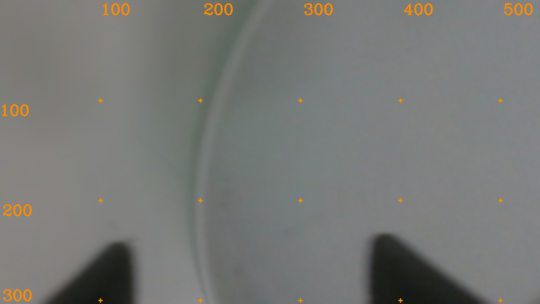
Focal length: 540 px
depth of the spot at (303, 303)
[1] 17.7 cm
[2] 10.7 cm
[1]
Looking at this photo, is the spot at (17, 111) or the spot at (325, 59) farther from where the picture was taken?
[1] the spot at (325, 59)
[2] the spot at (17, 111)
[1]
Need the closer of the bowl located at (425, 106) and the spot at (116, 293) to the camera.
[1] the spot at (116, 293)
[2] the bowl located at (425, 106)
[1]
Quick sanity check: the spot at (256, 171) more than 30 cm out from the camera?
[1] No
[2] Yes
[1]
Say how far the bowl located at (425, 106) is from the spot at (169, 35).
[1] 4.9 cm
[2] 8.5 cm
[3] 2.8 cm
[2]
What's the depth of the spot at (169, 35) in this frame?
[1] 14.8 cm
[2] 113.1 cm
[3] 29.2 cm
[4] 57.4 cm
[1]
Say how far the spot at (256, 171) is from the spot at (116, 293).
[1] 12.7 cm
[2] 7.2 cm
[2]
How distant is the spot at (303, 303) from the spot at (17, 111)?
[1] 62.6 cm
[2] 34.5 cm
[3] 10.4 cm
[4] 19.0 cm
[3]
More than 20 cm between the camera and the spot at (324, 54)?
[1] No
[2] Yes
[1]
